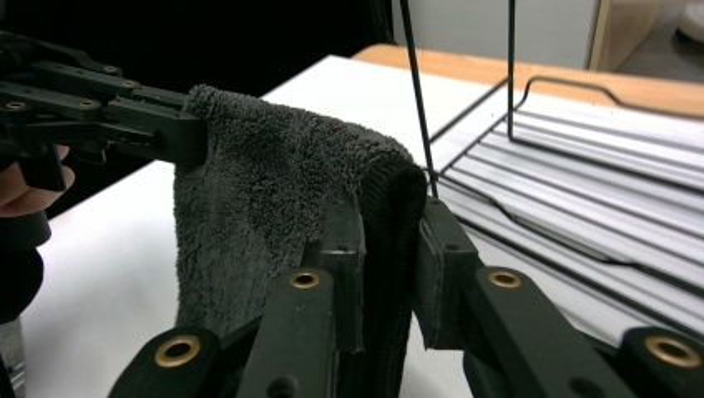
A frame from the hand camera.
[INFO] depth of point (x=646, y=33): 153.8 cm
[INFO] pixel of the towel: (x=274, y=191)
